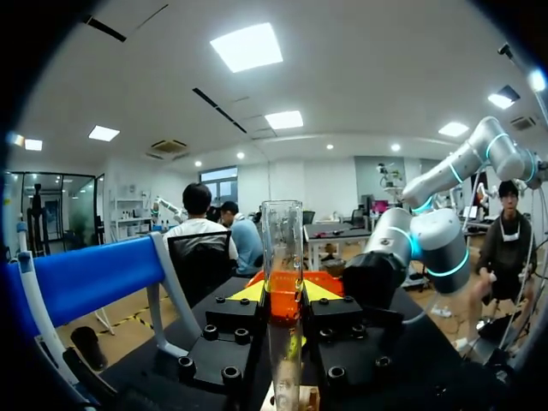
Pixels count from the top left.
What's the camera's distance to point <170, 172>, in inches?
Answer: 188.2 in
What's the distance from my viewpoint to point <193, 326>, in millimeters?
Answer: 230 mm
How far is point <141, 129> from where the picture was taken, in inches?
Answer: 89.7 in
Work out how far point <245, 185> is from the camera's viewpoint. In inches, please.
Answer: 218.5 in
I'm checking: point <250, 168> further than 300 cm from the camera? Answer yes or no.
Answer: Yes
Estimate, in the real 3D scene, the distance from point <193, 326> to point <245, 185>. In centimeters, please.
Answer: 552.9 cm
